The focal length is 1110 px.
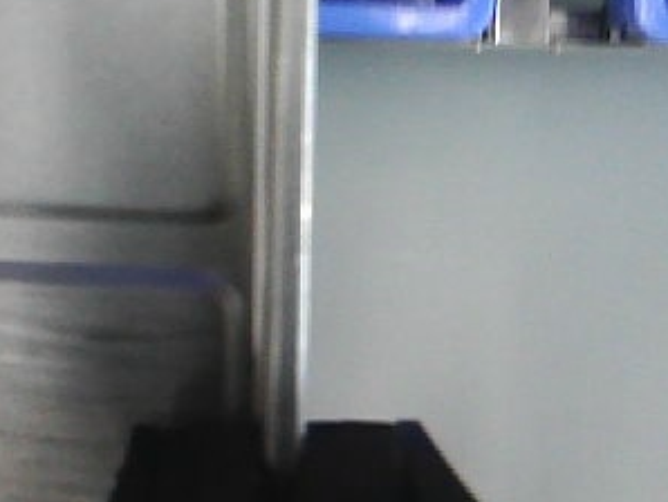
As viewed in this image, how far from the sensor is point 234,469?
106mm

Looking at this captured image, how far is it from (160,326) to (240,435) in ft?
0.056

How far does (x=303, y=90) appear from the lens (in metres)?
0.121

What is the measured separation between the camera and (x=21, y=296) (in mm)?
121

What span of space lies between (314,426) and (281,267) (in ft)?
0.064

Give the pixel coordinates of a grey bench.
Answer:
(624, 370)

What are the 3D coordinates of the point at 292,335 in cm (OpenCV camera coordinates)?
(-0.5, 0.9, 12.5)

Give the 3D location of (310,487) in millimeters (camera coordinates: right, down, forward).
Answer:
(-2, 22, 104)

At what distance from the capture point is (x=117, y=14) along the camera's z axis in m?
0.114

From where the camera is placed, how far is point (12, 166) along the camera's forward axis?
11.8cm

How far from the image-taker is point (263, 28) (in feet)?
0.399

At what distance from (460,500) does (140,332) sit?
0.041m

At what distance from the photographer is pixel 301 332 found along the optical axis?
12.6cm

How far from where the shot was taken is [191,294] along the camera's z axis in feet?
0.401
